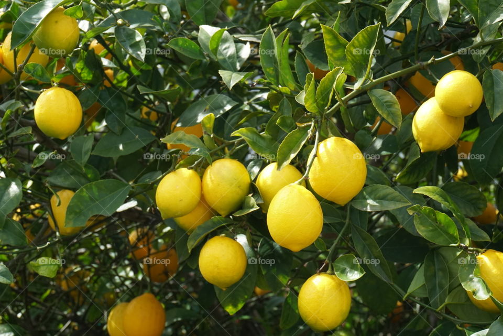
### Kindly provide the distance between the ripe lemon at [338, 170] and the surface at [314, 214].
5.5 centimeters

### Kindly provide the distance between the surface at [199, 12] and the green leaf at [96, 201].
32.4 centimeters

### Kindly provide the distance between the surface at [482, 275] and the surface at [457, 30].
37.7 centimeters

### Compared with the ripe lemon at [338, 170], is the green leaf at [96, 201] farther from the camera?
Yes

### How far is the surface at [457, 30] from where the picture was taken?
111.9 centimeters

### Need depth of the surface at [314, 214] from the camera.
88.5 centimeters

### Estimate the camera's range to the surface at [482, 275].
91.4 centimeters

